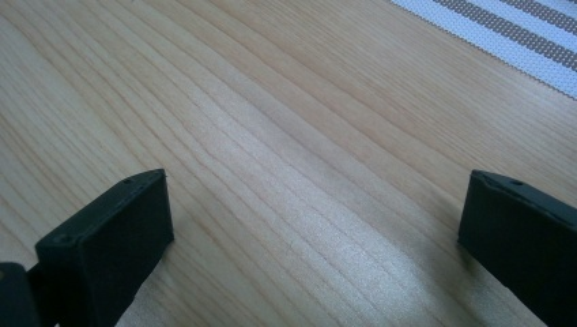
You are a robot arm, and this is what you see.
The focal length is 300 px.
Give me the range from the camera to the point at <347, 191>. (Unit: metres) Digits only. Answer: 0.104
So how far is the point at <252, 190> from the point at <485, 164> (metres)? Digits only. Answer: 0.085
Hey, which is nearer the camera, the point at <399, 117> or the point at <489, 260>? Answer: point at <489, 260>
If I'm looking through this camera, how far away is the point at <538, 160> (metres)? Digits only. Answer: 0.108
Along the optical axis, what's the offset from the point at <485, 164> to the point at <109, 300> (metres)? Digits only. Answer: -0.047
